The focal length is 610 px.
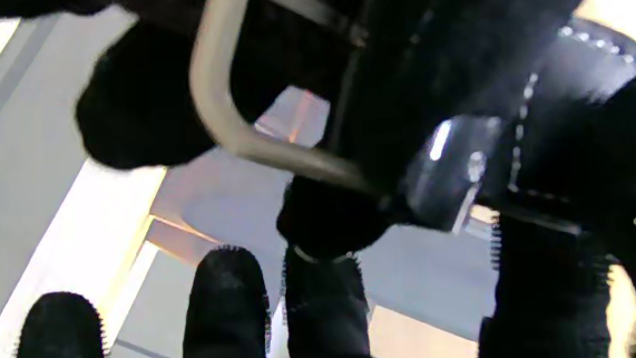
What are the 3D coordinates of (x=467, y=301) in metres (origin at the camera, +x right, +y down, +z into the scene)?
(0.106, 0.087, 0.423)

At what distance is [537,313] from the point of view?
0.367 ft

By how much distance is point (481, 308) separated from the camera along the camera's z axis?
0.422 m

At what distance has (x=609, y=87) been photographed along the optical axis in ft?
0.296

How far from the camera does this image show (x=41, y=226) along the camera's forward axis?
38.9 centimetres

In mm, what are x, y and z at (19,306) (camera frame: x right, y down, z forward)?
(-183, 78, 371)

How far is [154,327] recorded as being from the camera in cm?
38.1

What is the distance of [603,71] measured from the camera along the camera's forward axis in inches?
3.55

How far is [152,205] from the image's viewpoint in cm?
40.9

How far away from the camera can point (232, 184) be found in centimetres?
42.3

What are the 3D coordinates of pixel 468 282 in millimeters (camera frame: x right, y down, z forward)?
(107, 74, 428)

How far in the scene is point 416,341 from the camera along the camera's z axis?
0.406 m
